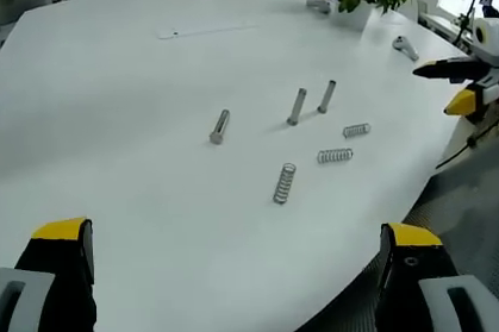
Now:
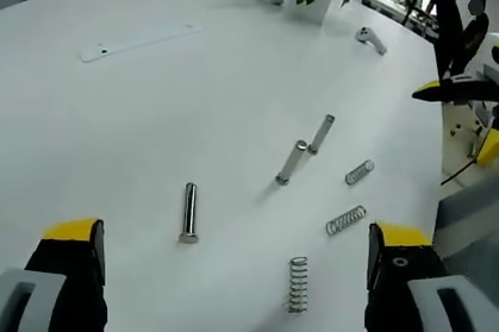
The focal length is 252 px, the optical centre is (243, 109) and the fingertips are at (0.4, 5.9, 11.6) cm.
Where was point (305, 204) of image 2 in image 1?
[306, 140]
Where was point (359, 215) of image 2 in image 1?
[347, 156]
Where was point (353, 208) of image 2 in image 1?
[343, 149]
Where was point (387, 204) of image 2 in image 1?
[378, 160]
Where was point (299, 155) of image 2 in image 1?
[302, 99]
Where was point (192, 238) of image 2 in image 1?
[219, 138]
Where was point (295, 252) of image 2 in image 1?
[289, 165]
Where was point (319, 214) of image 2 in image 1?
[315, 147]
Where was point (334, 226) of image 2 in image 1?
[324, 156]
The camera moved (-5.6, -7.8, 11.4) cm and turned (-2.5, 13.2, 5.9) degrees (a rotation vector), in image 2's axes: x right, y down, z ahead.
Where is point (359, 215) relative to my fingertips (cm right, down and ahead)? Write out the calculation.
Match in image 1: (347, 156)
Lens distortion: too large to triangulate
Estimated depth ≈ 23.7 cm
Right of the camera ≈ 12.6 cm
Down from the camera ≈ 11.6 cm
From the fingertips = (right, down, depth) − fingertips = (12.6, 11.6, 23.7) − (0.4, 5.9, 11.6) = (12.2, 5.7, 12.1) cm
Between the fingers? no
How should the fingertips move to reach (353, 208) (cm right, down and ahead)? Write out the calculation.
Match in image 1: (343, 149)
Lens distortion: too large to triangulate
Estimated depth ≈ 24.4 cm
Right of the camera ≈ 12.1 cm
Down from the camera ≈ 11.0 cm
From the fingertips = (right, down, depth) − fingertips = (12.1, 11.0, 24.4) − (0.4, 5.9, 11.6) = (11.7, 5.1, 12.8) cm
Between the fingers? no
